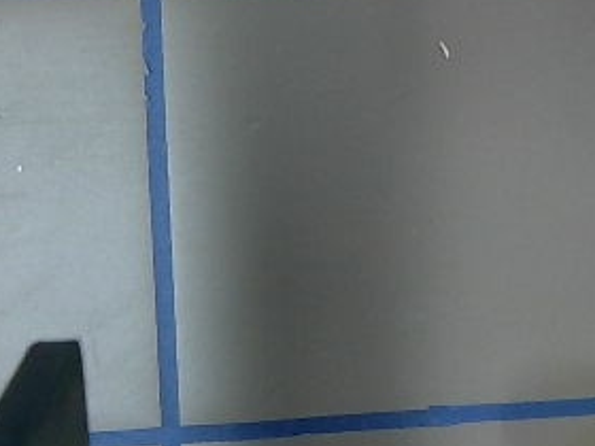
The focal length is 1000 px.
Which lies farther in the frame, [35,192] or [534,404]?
[534,404]

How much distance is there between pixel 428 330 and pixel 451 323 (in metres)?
0.013

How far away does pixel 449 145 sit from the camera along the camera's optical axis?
20.18 inches

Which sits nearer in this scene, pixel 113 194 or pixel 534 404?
pixel 113 194

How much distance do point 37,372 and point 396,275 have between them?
40.1 centimetres

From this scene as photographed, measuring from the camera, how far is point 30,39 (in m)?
0.485

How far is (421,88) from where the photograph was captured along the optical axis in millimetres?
504

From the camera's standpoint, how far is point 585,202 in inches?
20.67

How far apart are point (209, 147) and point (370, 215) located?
0.297ft

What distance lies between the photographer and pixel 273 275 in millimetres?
521

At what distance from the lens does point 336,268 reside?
52.3 cm

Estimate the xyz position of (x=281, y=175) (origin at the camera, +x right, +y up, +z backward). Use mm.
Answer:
(-8, 25, -510)

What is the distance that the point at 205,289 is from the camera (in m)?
0.521

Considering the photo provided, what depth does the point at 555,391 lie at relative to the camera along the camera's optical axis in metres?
0.548

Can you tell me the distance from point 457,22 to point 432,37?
0.015m

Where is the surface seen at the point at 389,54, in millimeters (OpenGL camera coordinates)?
(47, 86, -499)

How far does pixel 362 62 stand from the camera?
19.66 inches

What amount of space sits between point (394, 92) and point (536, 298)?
13.5cm

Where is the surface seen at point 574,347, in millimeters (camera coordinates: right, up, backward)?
(149, -66, -543)

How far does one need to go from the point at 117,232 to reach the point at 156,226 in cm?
2.0

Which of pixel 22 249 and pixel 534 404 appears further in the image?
pixel 534 404
